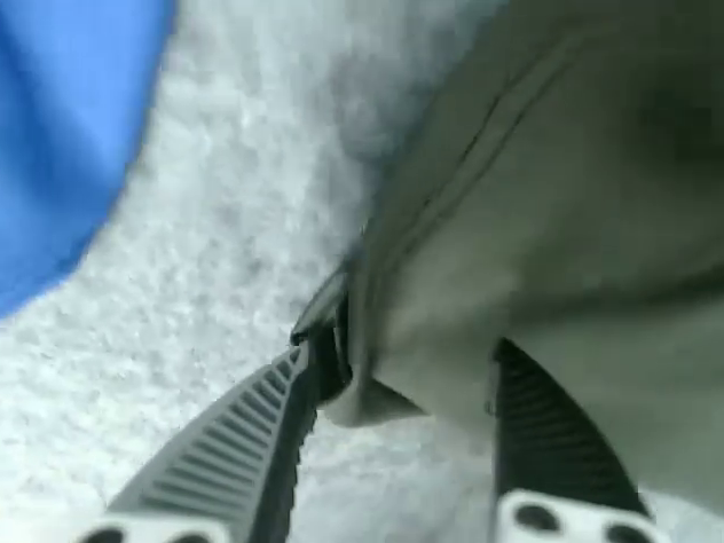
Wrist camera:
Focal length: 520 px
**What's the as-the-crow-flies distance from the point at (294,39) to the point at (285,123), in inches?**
0.7

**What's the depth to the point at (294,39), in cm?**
9.7

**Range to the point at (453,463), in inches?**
7.7

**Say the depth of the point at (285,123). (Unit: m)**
0.108

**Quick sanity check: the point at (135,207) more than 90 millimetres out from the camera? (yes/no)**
Yes.

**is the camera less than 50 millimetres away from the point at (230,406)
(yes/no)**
No.

